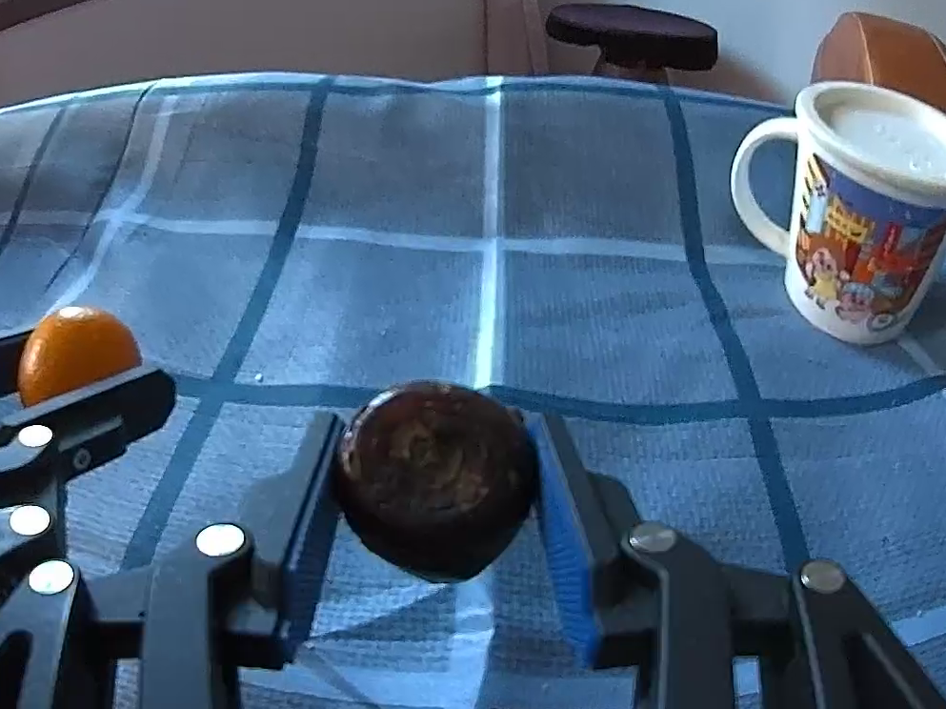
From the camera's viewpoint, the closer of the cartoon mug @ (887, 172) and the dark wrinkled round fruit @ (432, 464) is the dark wrinkled round fruit.
